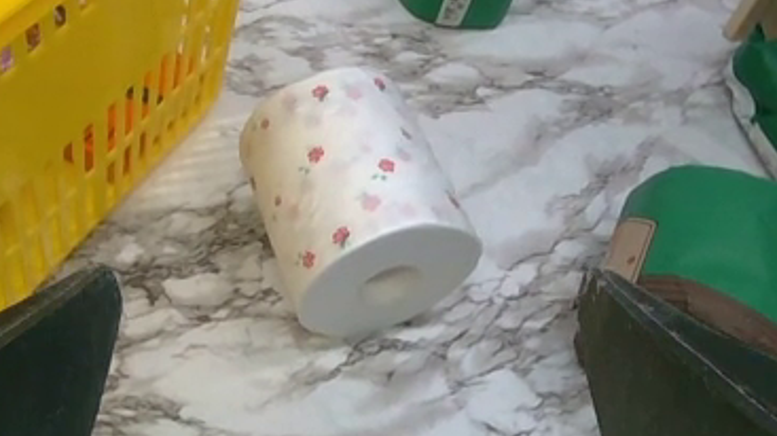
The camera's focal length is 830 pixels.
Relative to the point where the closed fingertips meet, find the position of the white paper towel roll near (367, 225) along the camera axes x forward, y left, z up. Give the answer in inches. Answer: (10.4, 0.0, 0.0)
